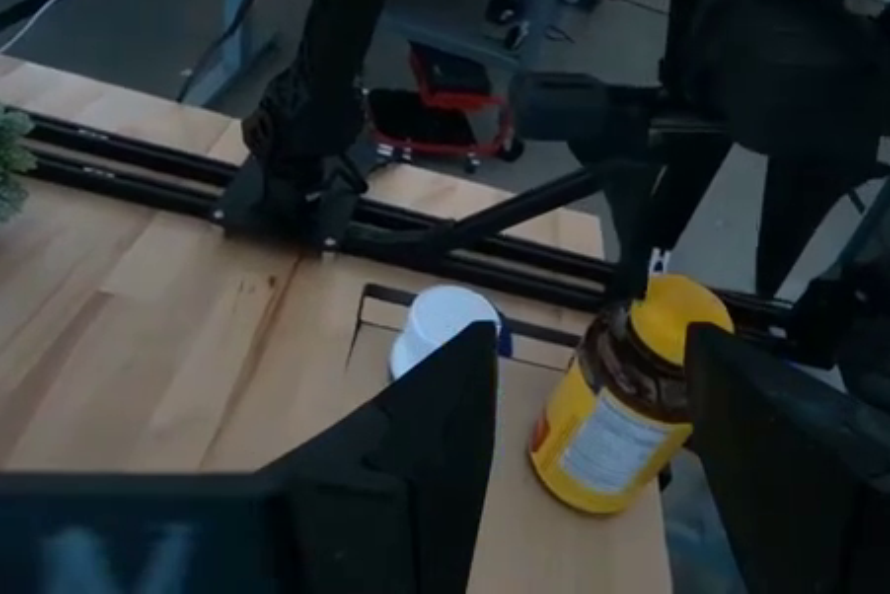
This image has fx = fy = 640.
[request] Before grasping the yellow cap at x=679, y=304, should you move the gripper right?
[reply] Yep.
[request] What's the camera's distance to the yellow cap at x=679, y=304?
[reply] Approximately 30.4 centimeters.
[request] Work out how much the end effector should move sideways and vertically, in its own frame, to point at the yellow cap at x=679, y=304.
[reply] Right by 5.5 centimeters, down by 7.5 centimeters.
